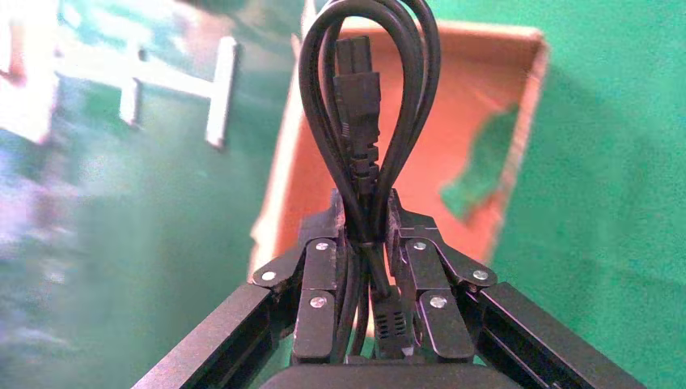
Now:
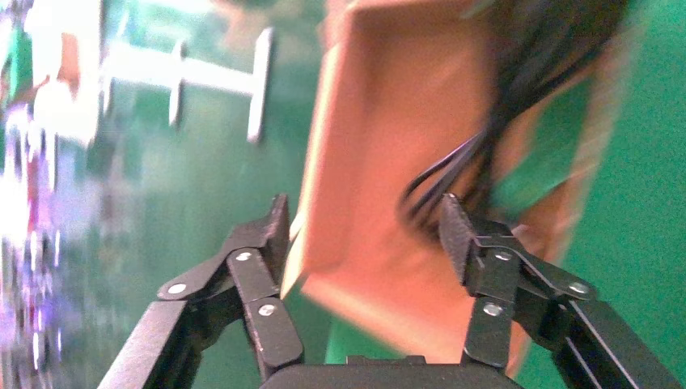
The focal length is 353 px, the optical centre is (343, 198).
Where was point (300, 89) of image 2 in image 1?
[262, 98]
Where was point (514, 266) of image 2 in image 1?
on the gripper
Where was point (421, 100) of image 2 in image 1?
hidden
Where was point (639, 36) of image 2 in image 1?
[554, 73]
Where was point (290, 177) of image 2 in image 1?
[250, 183]
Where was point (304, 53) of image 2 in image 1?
[271, 63]
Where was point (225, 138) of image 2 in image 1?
[183, 142]
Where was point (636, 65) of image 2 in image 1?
[553, 96]
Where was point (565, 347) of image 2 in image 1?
on the gripper
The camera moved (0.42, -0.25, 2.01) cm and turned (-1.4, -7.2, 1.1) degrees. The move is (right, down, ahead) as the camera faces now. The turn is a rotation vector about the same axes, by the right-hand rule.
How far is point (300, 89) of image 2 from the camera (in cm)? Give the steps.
Match in image 1: (262, 98)
Lens distortion: small
Corrected for the turn = (262, 98) rotated by (1.4, 7.2, -1.1) degrees = (305, 92)
Disparity in x = 305 - 300 = 5 px, too small to triangulate
Depth ≈ 43.1 cm
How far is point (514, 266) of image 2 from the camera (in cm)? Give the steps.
Match in image 1: it moves with the camera, so can't triangulate
Depth ≈ 11.1 cm
